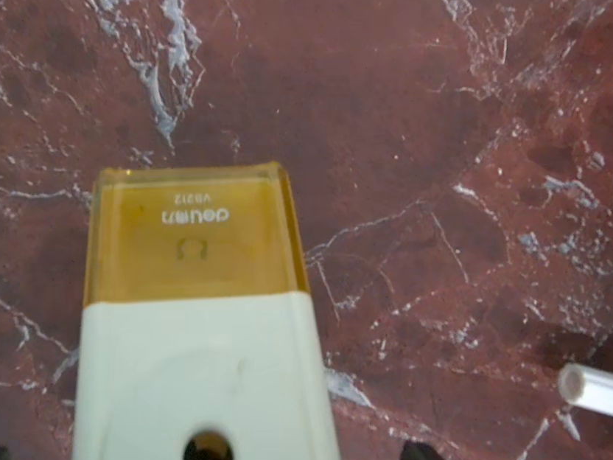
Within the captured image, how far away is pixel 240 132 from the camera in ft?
0.57

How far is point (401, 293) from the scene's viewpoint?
18.2 cm

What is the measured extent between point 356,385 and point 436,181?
72 mm

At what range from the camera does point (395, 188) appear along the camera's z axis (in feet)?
0.61

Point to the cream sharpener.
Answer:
(191,356)

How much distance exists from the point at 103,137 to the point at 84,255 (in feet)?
0.13

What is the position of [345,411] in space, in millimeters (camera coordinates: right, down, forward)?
(11, 55, 174)

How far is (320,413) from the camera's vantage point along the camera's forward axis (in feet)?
0.30

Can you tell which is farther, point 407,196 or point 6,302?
point 407,196

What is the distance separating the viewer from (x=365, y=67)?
18.6cm

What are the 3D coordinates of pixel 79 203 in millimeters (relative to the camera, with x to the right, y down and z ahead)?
(-77, -8, 156)

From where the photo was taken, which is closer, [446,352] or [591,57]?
[446,352]

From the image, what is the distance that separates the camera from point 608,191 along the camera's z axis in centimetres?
20.5

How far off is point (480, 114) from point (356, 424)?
0.11 metres

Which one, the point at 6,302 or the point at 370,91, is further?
the point at 370,91

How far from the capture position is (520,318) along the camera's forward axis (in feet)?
0.63

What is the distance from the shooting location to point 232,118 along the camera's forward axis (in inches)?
6.78

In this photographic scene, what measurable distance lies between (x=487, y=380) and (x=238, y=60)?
134mm
